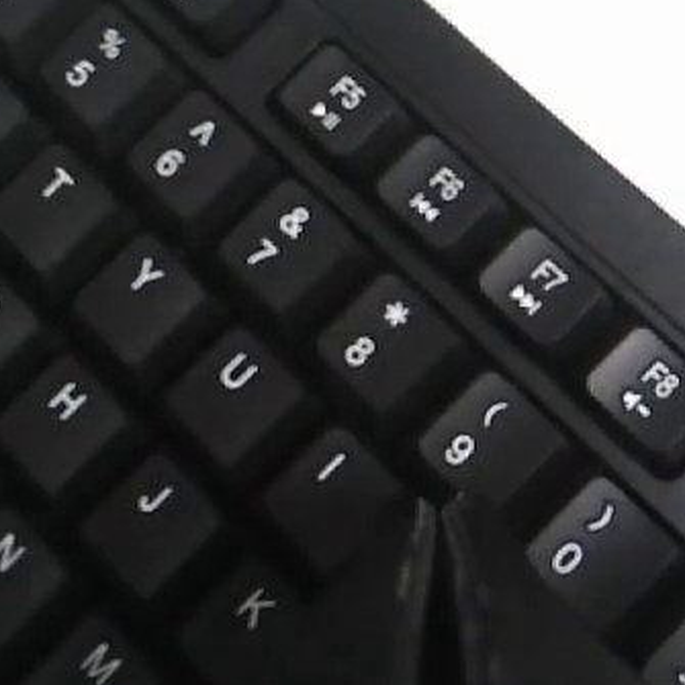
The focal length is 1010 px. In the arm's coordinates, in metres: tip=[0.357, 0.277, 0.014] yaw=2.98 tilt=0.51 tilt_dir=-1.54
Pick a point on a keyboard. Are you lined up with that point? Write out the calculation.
Keyboard: pixel (183, 260)
Spot straight below the gripper: (440, 615)
Gap right in the image ≈ -0.037 m
Gap up in the image ≈ 0.047 m
Image right, in the arm's axes = (cos(yaw), sin(yaw)) = (cos(2.98), sin(2.98)) = (-0.987, 0.161)
Image up, in the arm's axes = (-sin(yaw), cos(yaw)) = (-0.161, -0.987)
Move = gap right · image right + gap up · image up = -0.037 · (-0.987, 0.161) + 0.047 · (-0.161, -0.987) = (0.029, -0.052) m
New position = tip + move = (0.357, 0.277) + (0.029, -0.052) = (0.386, 0.225) m
Length of the move = √(0.029² + (-0.052)²) = 0.060 m
Lined up (within 0.02 m)? 0.060 ≥ 0.02, so no
